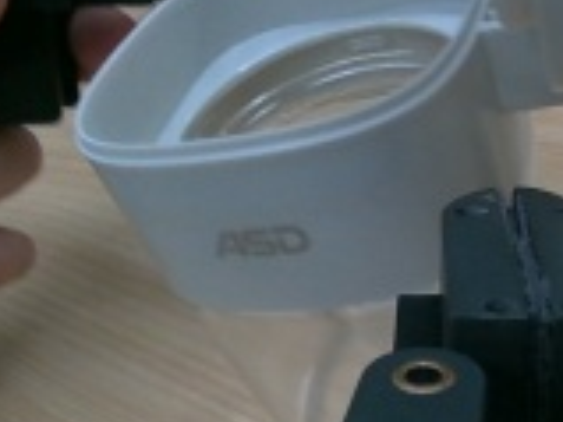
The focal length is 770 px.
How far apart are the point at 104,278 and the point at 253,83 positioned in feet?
0.462

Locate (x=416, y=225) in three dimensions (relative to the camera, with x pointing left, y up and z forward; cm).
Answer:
(-1.8, -0.2, 10.4)

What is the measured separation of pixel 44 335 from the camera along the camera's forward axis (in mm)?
277

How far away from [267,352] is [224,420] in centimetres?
2.3

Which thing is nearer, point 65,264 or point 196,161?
point 196,161

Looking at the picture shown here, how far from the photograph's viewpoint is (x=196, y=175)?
0.394 feet

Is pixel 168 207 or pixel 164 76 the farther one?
pixel 164 76

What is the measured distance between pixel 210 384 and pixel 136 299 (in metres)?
0.056

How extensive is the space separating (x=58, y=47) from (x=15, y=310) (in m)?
0.120

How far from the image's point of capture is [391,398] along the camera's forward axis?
0.067 metres

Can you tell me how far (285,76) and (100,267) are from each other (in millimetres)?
149

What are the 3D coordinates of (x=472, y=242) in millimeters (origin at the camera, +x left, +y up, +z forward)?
(-23, -4, 89)

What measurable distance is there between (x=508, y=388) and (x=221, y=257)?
65 millimetres

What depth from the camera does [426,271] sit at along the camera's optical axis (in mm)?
113

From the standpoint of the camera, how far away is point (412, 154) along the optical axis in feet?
0.354

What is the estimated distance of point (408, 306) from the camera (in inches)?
3.55

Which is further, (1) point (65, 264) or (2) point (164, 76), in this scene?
(1) point (65, 264)

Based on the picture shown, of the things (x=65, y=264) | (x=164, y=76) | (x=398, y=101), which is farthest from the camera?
(x=65, y=264)

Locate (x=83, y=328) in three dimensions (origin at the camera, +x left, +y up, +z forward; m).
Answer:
(0.063, -0.038, 0.271)

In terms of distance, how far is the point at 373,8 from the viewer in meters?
0.164

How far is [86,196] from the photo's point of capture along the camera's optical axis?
33.8 centimetres

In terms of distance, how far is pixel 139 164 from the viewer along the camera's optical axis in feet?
0.402

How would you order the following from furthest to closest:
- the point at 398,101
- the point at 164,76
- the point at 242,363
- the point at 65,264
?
the point at 65,264 > the point at 242,363 > the point at 164,76 > the point at 398,101
